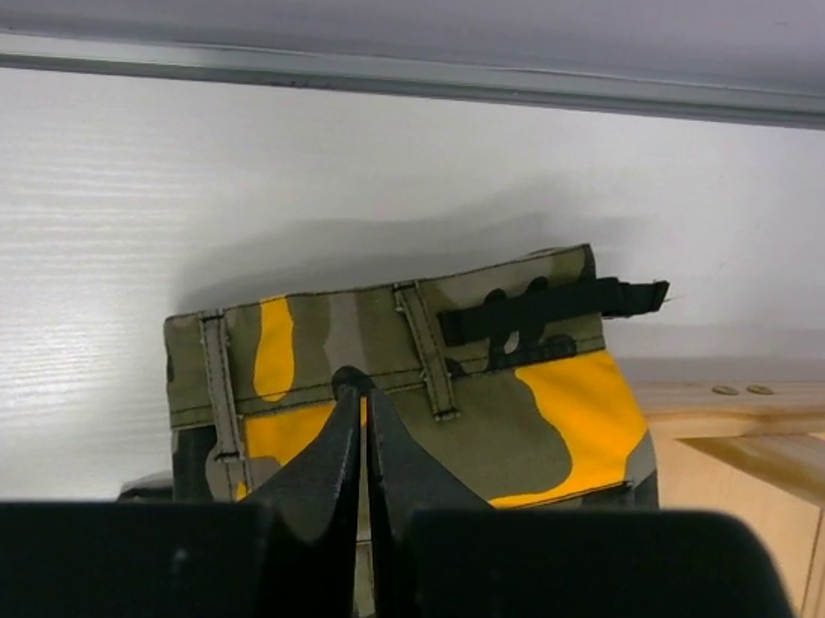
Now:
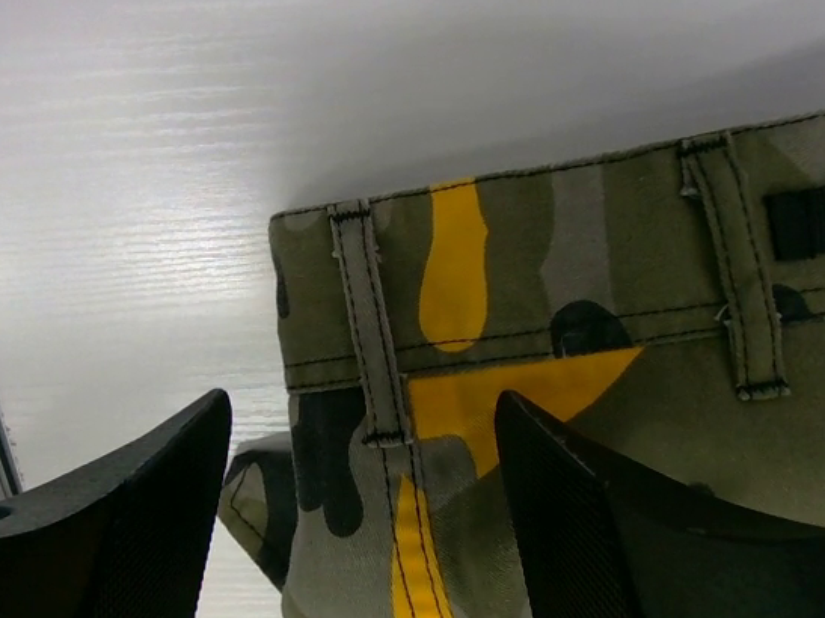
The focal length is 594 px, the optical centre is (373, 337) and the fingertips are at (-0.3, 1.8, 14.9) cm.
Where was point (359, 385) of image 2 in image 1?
[213, 423]
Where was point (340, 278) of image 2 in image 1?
[203, 356]
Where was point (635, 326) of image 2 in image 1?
[379, 381]
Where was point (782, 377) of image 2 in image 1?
[454, 407]
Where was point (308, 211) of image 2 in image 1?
[187, 315]
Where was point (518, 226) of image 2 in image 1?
[310, 323]
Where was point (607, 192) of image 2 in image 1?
[358, 306]
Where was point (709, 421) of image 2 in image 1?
[420, 433]
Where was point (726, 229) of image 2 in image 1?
[419, 329]
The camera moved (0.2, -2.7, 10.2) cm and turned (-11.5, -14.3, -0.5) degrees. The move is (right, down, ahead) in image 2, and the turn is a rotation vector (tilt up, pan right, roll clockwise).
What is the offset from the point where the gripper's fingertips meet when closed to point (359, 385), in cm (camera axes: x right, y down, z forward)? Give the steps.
Match in image 1: (213, 423)
Lens distortion: small
Without the rotation = (213, 423) rotated by (11.5, 14.3, 0.5) degrees = (366, 301)
Disparity in y = 301 - 385 = -84 px
Pixels from centre = 301 - 337 = -36 px
Depth = (focal length * move down - pixels from centre * move ahead) / disparity = (594 * (-2.7) - (-36) * 10.2) / (-84) = (-1603.8 - (-367.2)) / (-84) = -1236.6 / (-84) = 14.7 cm
Right of the camera = (x - centre x) * depth / focal length = (359 - 373) * 14.7 / 594 = -0.3 cm
Down from the camera = (y - centre y) * depth / focal length = (385 - 337) * 14.7 / 594 = 1.2 cm
Offset = (right, down, depth) - fingertips = (-0.3, 1.2, 14.7) - (-0.3, 1.8, 14.9) = (0.0, -0.6, -0.2) cm
Would closing now pinch that exact spot? yes
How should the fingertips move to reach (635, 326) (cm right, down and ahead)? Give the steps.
Match in image 1: (379, 381)
Lens distortion: small
Without the rotation = (379, 381) rotated by (11.5, 14.3, 0.5) degrees = (532, 261)
Disparity in x = 532 - 635 = -103 px
Pixels from centre = 532 - 373 = 159 px
Depth = (focal length * move right - pixels from centre * move ahead) / disparity = (594 * 0.2 - 159 * 10.2) / (-103) = (118.8 - 1621.8) / (-103) = -1503 / (-103) = 14.6 cm
Right of the camera = (x - centre x) * depth / focal length = (635 - 373) * 14.6 / 594 = 6.4 cm
Down from the camera = (y - centre y) * depth / focal length = (326 - 337) * 14.6 / 594 = -0.3 cm
Offset = (right, down, depth) - fingertips = (6.4, -0.3, 14.6) - (-0.3, 1.8, 14.9) = (6.7, -2.1, -0.3) cm
Would closing now pinch that exact spot? no
